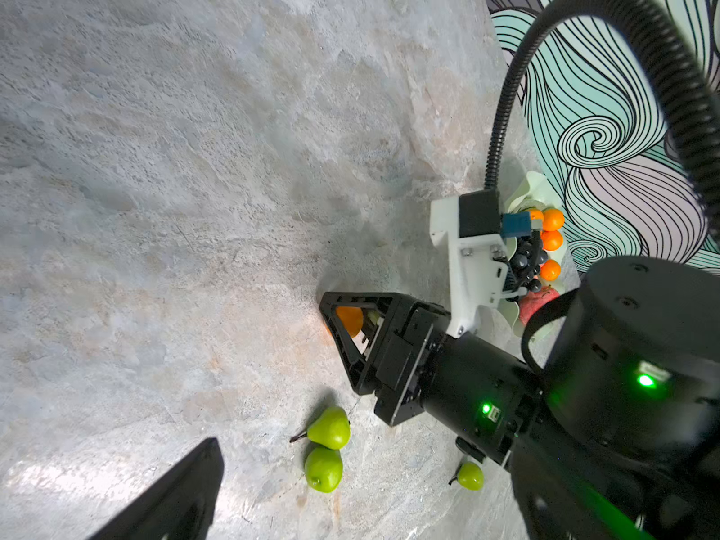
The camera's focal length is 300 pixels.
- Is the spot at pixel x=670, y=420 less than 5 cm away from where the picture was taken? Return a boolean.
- false
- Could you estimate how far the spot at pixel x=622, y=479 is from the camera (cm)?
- 12.5 cm
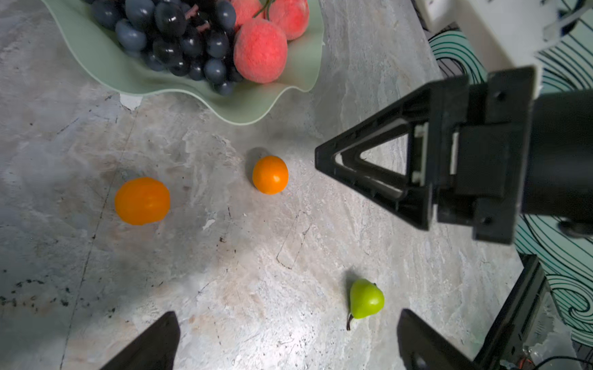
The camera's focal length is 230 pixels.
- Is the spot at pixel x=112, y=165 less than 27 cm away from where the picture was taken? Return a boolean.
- true
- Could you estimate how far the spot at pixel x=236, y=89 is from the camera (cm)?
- 19.9 cm
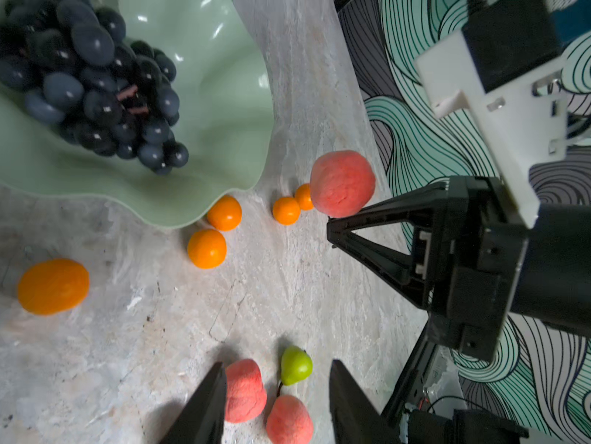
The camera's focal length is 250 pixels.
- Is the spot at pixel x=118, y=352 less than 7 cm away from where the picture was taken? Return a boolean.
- false
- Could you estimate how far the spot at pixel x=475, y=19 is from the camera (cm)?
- 11.6 cm
